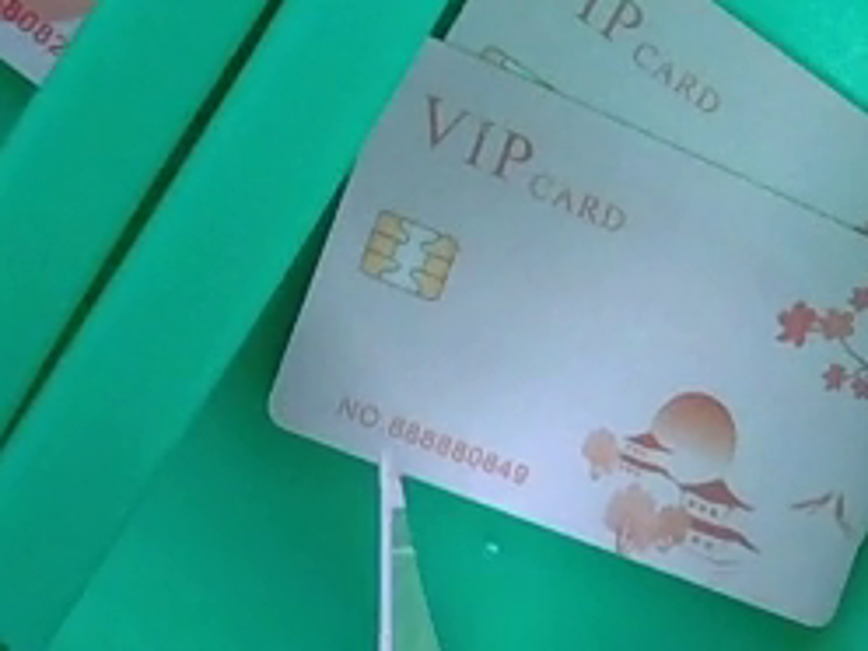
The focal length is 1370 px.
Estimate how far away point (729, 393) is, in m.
0.192
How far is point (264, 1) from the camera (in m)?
0.105
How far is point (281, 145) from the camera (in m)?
0.105
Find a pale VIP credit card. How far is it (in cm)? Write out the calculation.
Pixel: (575, 323)
Endpoints: (547, 522), (700, 158)
Size in the image = √((700 − 547)² + (522 − 158)²) = 395 px
Real size ≈ 5.5 cm
Depth = focal length × real size ÷ size in the image = 1370 × 5.5 ÷ 395 = 19.1 cm
